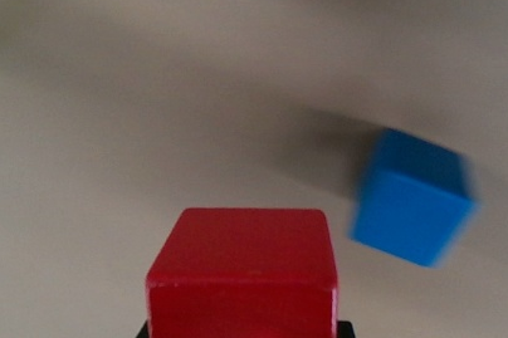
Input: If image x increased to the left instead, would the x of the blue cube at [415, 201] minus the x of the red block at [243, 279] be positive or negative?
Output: negative
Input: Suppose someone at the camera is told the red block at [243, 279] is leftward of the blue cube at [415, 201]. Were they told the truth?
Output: yes
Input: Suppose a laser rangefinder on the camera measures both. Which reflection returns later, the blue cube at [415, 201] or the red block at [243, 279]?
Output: the blue cube
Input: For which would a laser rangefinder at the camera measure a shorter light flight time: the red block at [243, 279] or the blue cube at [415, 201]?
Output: the red block
